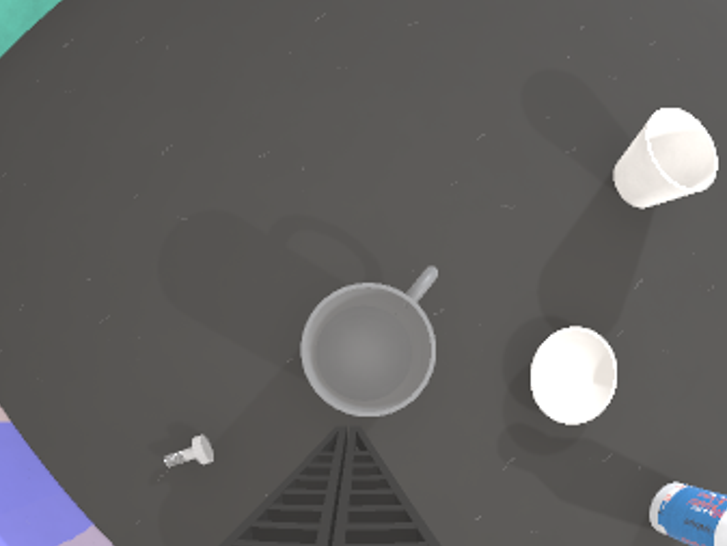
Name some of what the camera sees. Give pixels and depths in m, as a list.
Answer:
- bowl [574, 376]: 0.412 m
- bolt [188, 454]: 0.379 m
- mug [369, 346]: 0.413 m
- bottle [725, 525]: 0.285 m
- cup [674, 154]: 0.419 m

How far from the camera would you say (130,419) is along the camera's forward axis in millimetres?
398

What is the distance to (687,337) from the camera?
42.4 centimetres

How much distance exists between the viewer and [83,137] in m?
0.445

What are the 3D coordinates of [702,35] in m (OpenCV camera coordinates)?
(0.445, -0.305, 0.498)

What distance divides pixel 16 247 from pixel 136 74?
0.715 ft

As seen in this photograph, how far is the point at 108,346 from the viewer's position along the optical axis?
40.9 cm

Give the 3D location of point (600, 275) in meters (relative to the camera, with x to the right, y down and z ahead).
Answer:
(0.222, 0.005, 0.434)

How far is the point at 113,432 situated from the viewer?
395 millimetres

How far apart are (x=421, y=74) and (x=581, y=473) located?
16.17 inches

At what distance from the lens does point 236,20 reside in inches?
18.65

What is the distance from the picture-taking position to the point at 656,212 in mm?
448

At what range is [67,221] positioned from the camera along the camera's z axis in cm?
42.8
